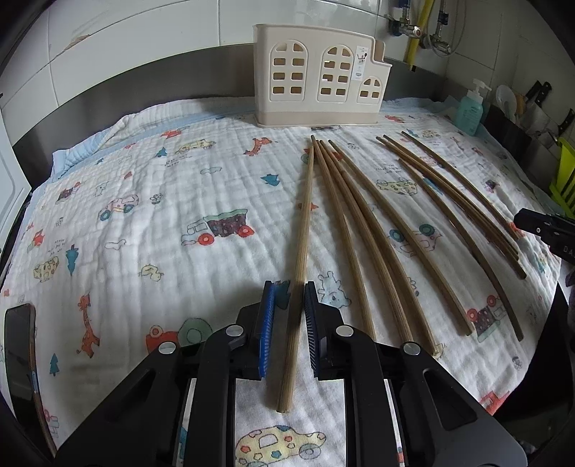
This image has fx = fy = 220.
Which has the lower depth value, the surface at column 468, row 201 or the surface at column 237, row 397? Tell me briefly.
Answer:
The closer one is the surface at column 237, row 397.
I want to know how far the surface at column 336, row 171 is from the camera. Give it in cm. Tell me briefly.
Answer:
The depth is 20.2cm.
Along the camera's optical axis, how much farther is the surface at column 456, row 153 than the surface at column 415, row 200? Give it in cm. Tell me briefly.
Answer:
9.5cm.
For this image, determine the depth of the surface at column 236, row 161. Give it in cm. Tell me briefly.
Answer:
Somewhere near 21.3cm.
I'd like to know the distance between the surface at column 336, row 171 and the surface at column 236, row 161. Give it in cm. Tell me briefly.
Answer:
Approximately 10.1cm.
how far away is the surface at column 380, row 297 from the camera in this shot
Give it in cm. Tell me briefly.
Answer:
Approximately 12.8cm.
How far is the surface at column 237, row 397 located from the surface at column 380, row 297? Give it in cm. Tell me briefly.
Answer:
About 10.3cm.
